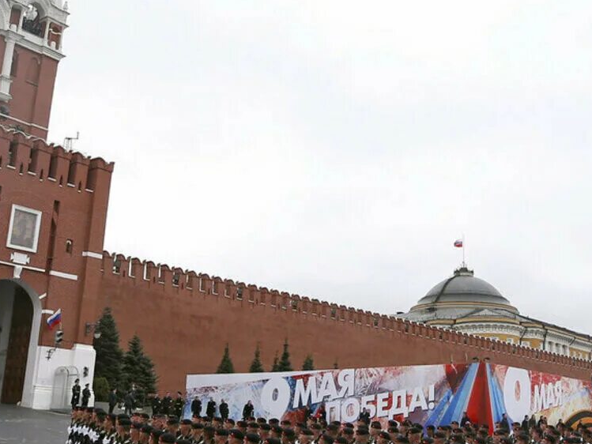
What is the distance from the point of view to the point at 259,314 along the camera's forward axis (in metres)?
41.1

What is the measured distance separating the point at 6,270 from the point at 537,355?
3397 cm

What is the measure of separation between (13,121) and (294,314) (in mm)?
16370

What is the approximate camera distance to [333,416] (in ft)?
86.4

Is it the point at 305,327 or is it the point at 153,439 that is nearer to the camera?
the point at 153,439

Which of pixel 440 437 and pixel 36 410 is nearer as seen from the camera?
pixel 440 437

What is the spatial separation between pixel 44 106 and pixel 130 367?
652 inches

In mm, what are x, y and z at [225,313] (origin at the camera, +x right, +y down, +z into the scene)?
(-3063, 4214, 39910)

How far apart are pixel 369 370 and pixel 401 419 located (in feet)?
6.25

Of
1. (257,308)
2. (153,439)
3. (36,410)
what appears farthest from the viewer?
(257,308)

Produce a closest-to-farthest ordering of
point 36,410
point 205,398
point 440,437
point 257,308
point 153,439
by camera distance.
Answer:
point 153,439, point 440,437, point 205,398, point 36,410, point 257,308

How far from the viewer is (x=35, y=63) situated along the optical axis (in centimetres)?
4573

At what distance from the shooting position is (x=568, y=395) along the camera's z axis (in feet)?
111

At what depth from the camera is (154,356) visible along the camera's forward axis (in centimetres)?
3729

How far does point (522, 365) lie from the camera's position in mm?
50744

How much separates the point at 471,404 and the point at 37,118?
89.4 ft

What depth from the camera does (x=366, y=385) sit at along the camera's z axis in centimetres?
2747

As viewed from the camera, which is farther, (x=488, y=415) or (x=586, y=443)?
(x=488, y=415)

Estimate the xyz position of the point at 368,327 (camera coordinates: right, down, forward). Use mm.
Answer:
(3997, 5635, 45079)

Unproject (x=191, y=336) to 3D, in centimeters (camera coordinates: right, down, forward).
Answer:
(-444, 510, 3863)

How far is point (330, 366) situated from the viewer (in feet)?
140

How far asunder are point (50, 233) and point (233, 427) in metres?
25.4

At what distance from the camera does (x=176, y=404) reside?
22.5 metres
